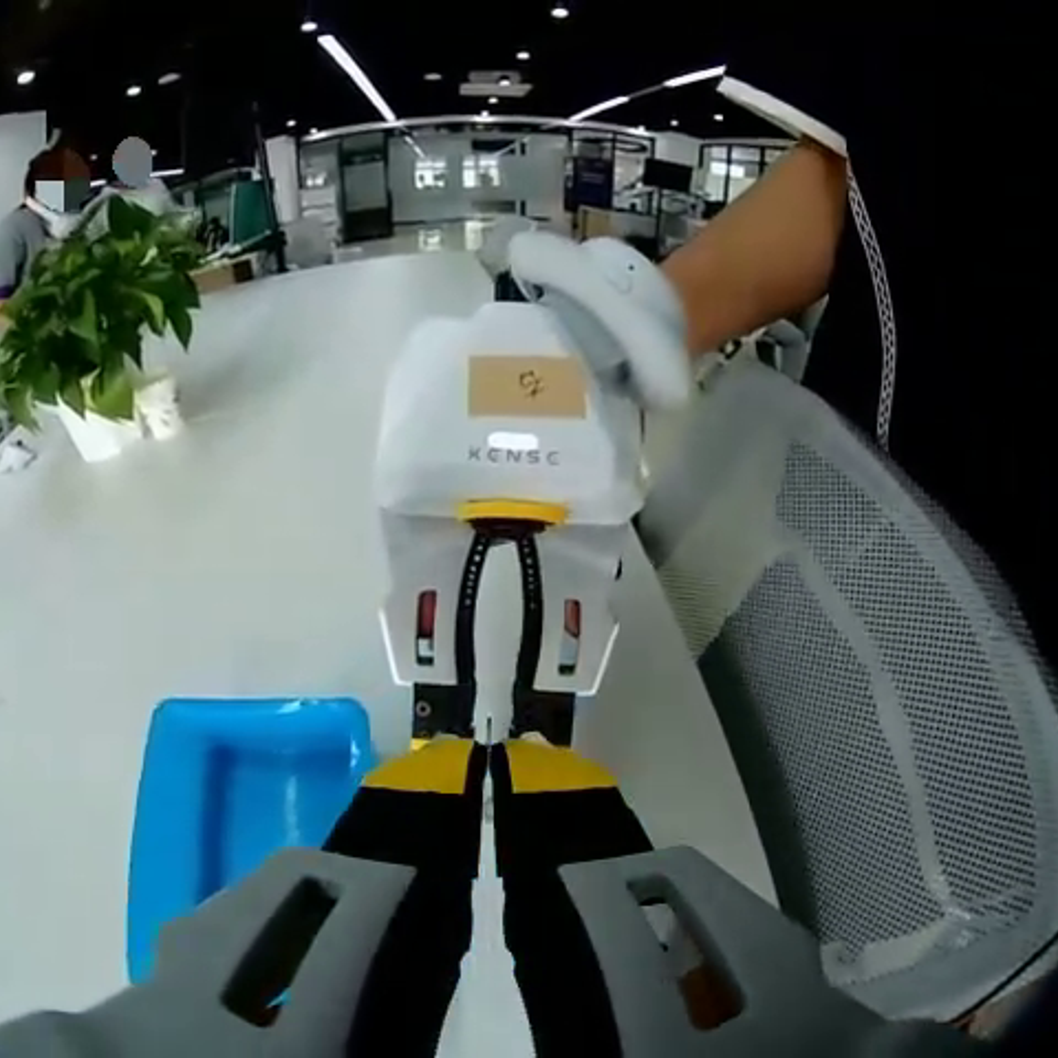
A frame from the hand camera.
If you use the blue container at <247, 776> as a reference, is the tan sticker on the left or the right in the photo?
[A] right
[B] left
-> [A] right
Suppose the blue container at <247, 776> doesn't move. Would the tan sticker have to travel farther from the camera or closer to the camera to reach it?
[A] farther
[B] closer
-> [A] farther
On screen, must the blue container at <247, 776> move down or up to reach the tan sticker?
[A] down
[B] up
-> [B] up
